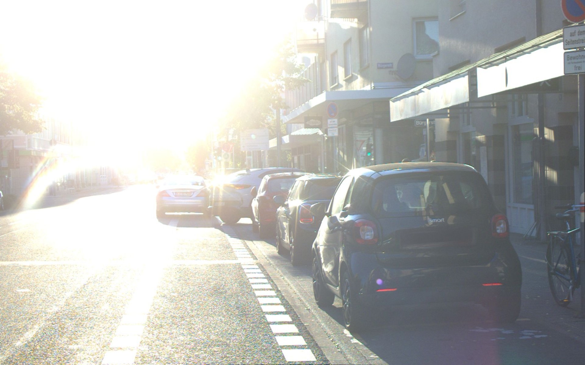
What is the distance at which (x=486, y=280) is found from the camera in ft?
31.1

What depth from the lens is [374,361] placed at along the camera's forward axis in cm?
846

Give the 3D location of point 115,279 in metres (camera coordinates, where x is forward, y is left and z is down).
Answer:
(14.74, 2.47, 1.41)

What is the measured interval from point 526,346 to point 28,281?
306 inches

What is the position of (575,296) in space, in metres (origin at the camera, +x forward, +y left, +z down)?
(10.49, -2.87, 1.17)

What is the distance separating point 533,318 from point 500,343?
1655 millimetres

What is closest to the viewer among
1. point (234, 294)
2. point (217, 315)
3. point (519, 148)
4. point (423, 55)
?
point (217, 315)

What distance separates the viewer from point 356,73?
4242 centimetres

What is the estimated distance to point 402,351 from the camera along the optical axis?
29.2ft

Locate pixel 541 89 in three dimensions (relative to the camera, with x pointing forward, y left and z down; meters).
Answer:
(17.03, -4.10, -1.45)

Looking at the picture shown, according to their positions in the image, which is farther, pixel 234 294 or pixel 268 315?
pixel 234 294

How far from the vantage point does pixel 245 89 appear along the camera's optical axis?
36.5 m

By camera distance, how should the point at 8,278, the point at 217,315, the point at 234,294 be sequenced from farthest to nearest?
the point at 8,278, the point at 234,294, the point at 217,315

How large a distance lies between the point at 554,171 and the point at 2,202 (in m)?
33.5

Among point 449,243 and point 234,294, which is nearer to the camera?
point 449,243

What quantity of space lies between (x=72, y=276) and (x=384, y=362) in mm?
7628

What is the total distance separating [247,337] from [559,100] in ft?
32.9

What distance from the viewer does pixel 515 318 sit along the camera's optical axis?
9.71m

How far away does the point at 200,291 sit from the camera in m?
13.3

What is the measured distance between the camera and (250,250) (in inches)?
793

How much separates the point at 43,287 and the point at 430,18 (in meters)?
24.2

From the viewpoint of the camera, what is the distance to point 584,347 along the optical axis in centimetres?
873

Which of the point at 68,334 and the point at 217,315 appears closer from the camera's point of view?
the point at 68,334
